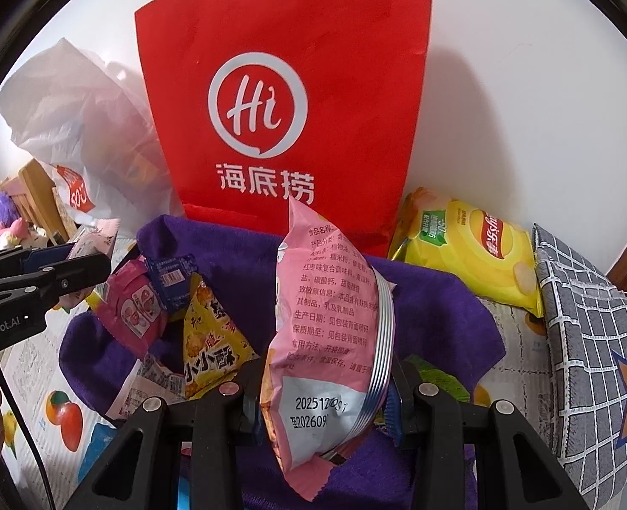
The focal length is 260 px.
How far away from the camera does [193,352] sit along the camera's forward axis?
155 mm

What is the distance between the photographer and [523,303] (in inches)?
7.97

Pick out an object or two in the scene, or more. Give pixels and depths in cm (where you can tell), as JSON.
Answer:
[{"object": "purple towel", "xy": [443, 298], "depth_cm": 20.0}, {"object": "yellow snack packet", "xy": [213, 345], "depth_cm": 15.8}, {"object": "grey checked cloth", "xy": [591, 349]}, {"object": "yellow chip bag", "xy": [472, 255], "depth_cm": 21.7}, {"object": "pink snack bag", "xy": [327, 331], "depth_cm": 7.5}]

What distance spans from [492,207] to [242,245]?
0.301 metres

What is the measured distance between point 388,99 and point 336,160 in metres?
0.058

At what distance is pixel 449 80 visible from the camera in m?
0.198

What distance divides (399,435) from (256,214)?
0.216 metres

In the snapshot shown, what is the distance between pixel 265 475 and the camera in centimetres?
12.9

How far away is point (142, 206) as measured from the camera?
265 mm

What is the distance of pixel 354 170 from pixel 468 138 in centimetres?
16.9

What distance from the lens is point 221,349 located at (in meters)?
0.159

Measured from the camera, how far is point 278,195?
0.215 m

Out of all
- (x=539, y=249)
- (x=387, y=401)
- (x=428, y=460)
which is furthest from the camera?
(x=539, y=249)

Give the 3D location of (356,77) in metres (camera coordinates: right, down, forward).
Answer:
(0.024, -0.107, 0.128)

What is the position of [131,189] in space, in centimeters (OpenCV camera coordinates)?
(-21.4, -8.0, 24.5)

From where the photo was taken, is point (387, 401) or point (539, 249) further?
point (539, 249)

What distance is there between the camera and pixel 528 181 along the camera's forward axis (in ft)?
0.759
